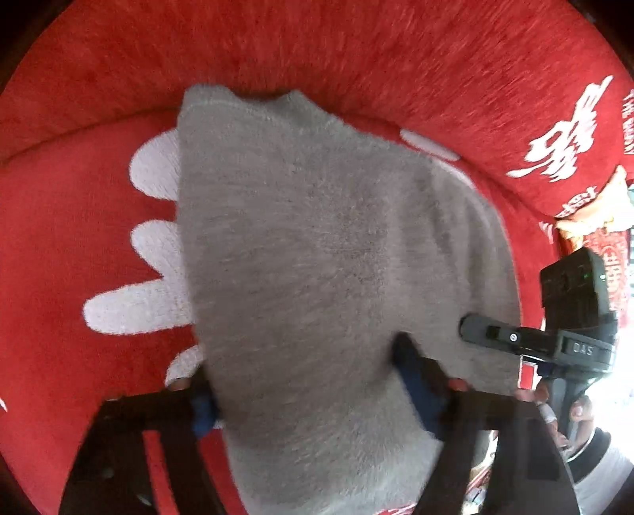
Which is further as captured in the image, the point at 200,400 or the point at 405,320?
the point at 405,320

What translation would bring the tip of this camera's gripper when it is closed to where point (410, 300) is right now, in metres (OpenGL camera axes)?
(0.055, 0.017, -0.008)

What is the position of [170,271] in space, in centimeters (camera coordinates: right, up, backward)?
(-7.1, 0.0, -10.2)

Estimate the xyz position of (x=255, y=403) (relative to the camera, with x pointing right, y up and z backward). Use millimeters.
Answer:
(-26, -54, -87)

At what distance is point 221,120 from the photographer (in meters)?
0.102

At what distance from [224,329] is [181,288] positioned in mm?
35

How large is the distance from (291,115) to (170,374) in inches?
6.21

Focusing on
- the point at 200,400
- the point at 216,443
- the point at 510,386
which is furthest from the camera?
the point at 510,386

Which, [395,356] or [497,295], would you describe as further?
[497,295]

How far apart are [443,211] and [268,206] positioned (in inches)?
5.12

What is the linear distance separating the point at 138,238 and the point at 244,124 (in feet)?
0.261

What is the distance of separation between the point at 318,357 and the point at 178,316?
0.069 metres

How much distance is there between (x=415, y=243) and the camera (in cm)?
14.9

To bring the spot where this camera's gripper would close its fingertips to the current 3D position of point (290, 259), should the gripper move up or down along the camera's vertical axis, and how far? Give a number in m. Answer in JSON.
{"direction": "up", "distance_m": 0.040}

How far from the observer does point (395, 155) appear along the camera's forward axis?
15.9cm

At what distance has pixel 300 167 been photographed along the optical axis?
12.2 centimetres

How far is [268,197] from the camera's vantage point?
0.361 ft

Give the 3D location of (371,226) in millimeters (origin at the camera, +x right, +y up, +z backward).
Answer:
(30, 25, -136)

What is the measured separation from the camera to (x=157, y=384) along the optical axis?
3.74 inches

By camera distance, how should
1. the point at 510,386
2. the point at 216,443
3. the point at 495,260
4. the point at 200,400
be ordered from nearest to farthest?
1. the point at 200,400
2. the point at 216,443
3. the point at 510,386
4. the point at 495,260

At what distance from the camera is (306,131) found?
127mm

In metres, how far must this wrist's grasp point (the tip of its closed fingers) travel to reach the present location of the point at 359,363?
0.028

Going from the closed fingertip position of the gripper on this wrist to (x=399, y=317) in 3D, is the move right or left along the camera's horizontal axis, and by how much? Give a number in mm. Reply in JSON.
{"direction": "right", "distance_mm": 45}

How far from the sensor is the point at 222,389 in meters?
0.083

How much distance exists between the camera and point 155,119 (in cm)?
10.3

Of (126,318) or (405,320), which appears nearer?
(126,318)

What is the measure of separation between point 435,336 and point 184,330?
0.480ft
